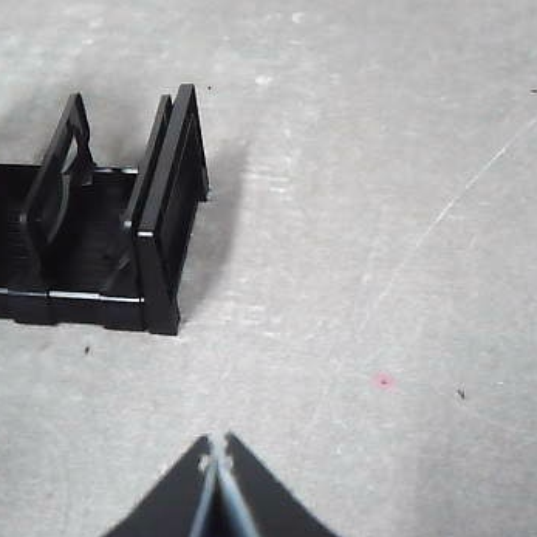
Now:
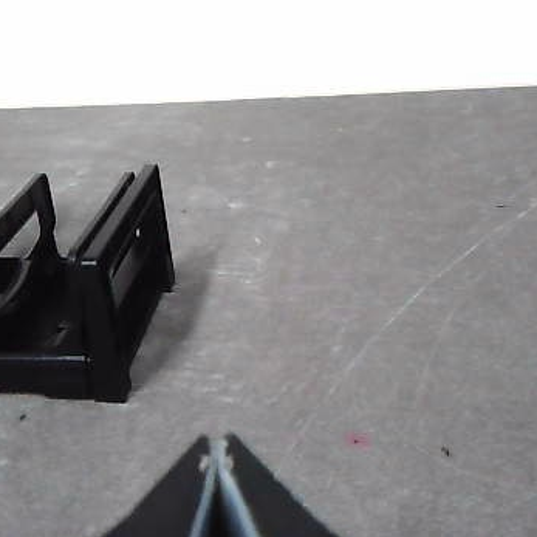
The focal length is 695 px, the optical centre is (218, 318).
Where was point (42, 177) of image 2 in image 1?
[76, 96]
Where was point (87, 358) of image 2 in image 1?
[141, 300]
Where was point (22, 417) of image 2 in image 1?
[87, 349]
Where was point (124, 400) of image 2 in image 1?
[175, 332]
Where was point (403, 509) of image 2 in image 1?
[423, 452]
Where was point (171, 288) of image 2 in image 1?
[206, 197]
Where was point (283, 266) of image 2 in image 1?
[315, 170]
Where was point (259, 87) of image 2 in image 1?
out of view
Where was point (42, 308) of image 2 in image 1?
[85, 225]
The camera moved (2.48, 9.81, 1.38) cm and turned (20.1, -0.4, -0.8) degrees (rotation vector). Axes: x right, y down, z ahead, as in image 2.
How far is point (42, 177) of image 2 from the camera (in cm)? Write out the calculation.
Same point in image 1: (76, 96)
Lens distortion: small
Corrected for the turn = (76, 96) rotated by (-20.1, 0.4, 0.8) degrees = (89, 345)
Disparity in y = 345 - 177 = 168 px
Pixels from centre = 345 - 318 = 27 px
Depth = (focal length · move down - pixels from centre · move ahead) / disparity = (695 · 9.81 - 27 · 1.38) / 168 = (6817.95 - 37.26) / 168 = 6780.69 / 168 = 40.4 cm
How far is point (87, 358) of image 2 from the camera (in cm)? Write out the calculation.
Same point in image 1: (141, 300)
Lens distortion: small
Corrected for the turn = (141, 300) rotated by (-20.1, 0.4, 0.8) degrees = (140, 551)
Disparity in y = 551 - 358 = 193 px
Pixels from centre = 551 - 318 = 233 px
Depth = (focal length · move down - pixels from centre · move ahead) / disparity = (695 · 9.81 - 233 · 1.38) / 193 = (6817.95 - 321.54) / 193 = 6496.41 / 193 = 33.7 cm
